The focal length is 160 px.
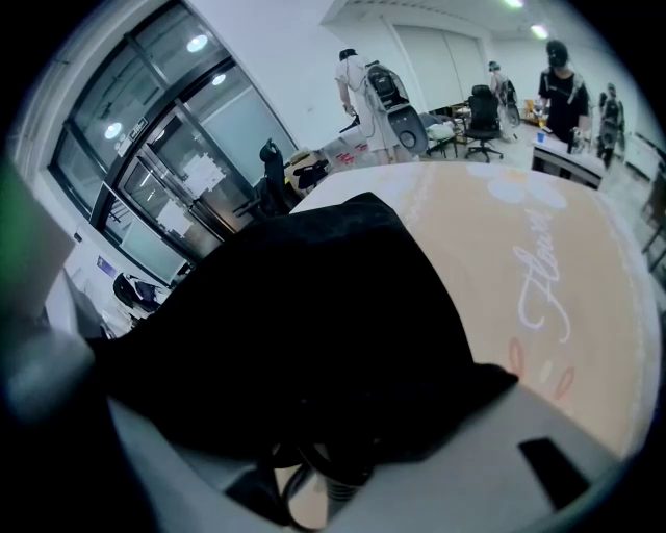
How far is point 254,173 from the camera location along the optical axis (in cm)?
198.7

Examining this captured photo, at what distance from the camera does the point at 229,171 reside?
1.800 m

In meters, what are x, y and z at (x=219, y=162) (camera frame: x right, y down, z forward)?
(-1.634, -1.516, 1.671)

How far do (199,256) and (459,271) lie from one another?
3.331 meters

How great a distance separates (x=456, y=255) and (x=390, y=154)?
1.686 metres

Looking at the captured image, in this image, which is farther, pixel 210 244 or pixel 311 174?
pixel 210 244

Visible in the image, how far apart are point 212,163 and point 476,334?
2864mm

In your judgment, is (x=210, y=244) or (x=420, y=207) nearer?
(x=420, y=207)

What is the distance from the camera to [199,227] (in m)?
2.035

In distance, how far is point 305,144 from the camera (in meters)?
1.762

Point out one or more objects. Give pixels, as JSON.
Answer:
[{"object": "bag", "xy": [312, 311]}]

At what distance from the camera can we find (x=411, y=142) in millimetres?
1081

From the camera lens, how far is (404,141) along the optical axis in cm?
108.1

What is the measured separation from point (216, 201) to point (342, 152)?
77.43 inches

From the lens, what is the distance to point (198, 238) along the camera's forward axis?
2125mm

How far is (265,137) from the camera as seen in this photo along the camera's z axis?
1.739 meters

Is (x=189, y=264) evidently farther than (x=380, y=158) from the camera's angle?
Yes

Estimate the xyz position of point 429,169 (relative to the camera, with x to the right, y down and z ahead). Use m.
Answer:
(0.183, -0.196, 0.247)
